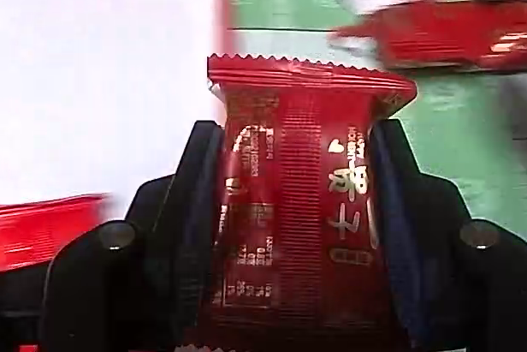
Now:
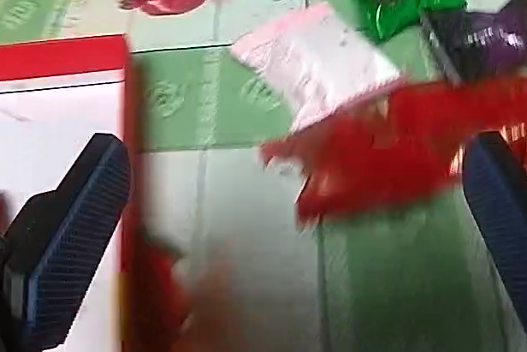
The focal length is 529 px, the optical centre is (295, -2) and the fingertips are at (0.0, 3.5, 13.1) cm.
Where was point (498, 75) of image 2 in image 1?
out of view
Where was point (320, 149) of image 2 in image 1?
[388, 26]
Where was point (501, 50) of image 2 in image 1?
out of view
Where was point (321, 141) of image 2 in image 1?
[388, 21]
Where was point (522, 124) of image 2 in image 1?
out of view
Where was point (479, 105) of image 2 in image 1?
[509, 15]
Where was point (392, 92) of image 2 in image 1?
out of view
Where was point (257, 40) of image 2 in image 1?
out of view
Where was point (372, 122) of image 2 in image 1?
[428, 13]
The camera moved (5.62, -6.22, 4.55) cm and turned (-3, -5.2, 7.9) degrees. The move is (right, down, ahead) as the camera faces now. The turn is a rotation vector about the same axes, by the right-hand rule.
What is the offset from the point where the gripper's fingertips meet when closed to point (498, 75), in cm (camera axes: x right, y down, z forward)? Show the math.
Same point in image 1: out of view, so can't triangulate
Depth ~ 20.9 cm
Right of the camera ~ 8.5 cm
Down from the camera ~ 3.2 cm
Offset = (right, down, depth) - fingertips = (8.5, 3.2, 20.9) - (0.0, 3.5, 13.1) = (8.5, -0.3, 7.8) cm
If I closed now, would that point be between the fingertips? no
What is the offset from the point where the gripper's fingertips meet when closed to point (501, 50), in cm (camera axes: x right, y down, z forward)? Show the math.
Same point in image 1: out of view, so can't triangulate
Depth ~ 21.7 cm
Right of the camera ~ 9.0 cm
Down from the camera ~ 2.3 cm
Offset = (right, down, depth) - fingertips = (9.0, 2.3, 21.7) - (0.0, 3.5, 13.1) = (9.0, -1.2, 8.6) cm
If I closed now, would that point be between the fingertips? no
